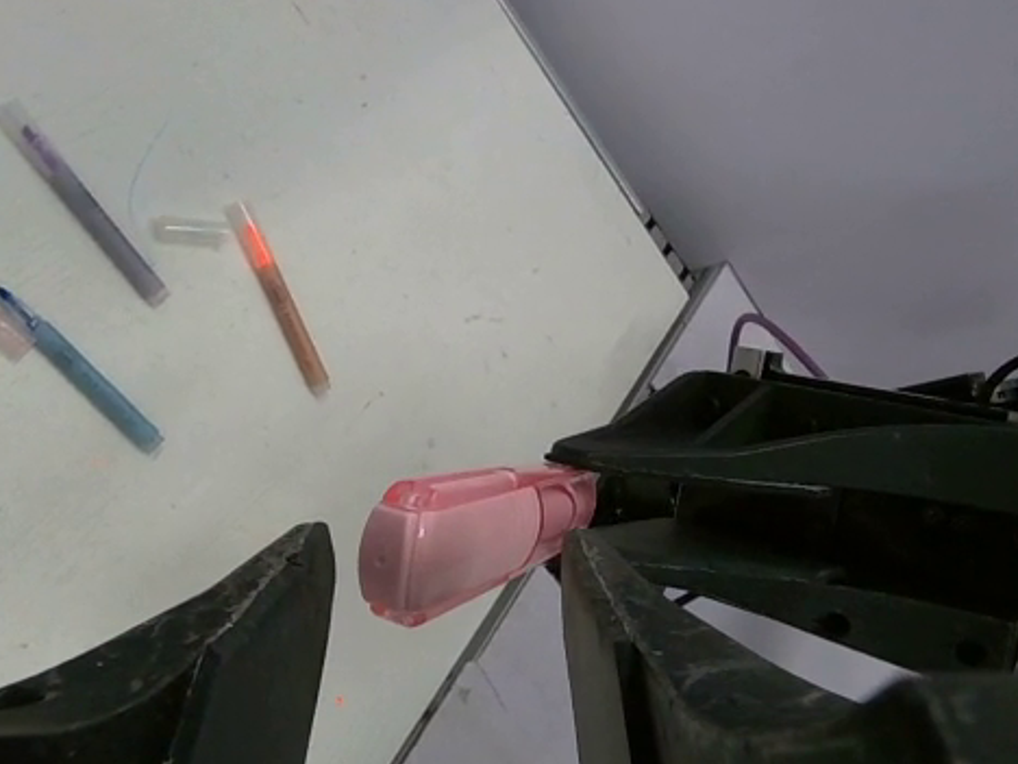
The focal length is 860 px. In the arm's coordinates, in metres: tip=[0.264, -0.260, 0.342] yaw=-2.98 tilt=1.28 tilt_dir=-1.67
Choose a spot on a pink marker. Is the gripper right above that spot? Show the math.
Pink marker: pixel (444, 538)
Spot straight below the gripper: (431, 548)
Gap right in the image ≈ 0.003 m
Gap up in the image ≈ 0.002 m
Image right, in the arm's axes = (cos(yaw), sin(yaw)) = (cos(-2.98), sin(-2.98)) = (-0.987, -0.161)
Image up, in the arm's axes = (-sin(yaw), cos(yaw)) = (0.161, -0.987)
Move = gap right × image right + gap up × image up = 0.003 × (-0.987, -0.161) + 0.002 × (0.161, -0.987) = (-0.003, -0.002) m
Goal = tip + move = (0.264, -0.260) + (-0.003, -0.002) = (0.261, -0.262) m
Length of the move = √((-0.003)² + (-0.002)²) = 0.004 m
Lined up (within 0.02 m)? 0.004 < 0.02, so yes
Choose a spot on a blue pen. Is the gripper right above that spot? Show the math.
Blue pen: pixel (53, 344)
Spot straight below the gripper: (431, 548)
Gap right in the image ≈ -0.004 m
Gap up in the image ≈ 0.143 m
Image right, in the arm's axes = (cos(yaw), sin(yaw)) = (cos(-2.98), sin(-2.98)) = (-0.987, -0.161)
Image up, in the arm's axes = (-sin(yaw), cos(yaw)) = (0.161, -0.987)
Move = gap right × image right + gap up × image up = -0.004 × (-0.987, -0.161) + 0.143 × (0.161, -0.987) = (0.027, -0.140) m
Goal = tip + move = (0.264, -0.260) + (0.027, -0.140) = (0.291, -0.400) m
Length of the move = √(0.027² + (-0.140)²) = 0.143 m
Lined up (within 0.02 m)? 0.143 ≥ 0.02, so no
